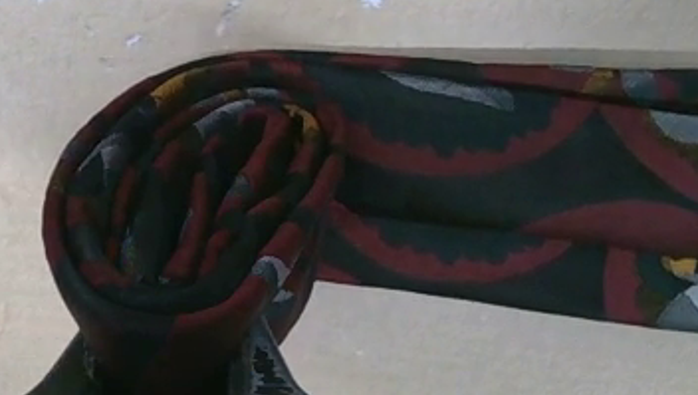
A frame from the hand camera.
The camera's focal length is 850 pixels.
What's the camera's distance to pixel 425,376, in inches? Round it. 9 inches, roughly.
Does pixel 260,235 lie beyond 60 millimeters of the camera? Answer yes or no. yes
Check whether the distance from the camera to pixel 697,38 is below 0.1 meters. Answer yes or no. no
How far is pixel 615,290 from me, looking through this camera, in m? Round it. It's 0.21 meters away.
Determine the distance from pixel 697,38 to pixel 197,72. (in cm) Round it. Approximately 11 centimeters.
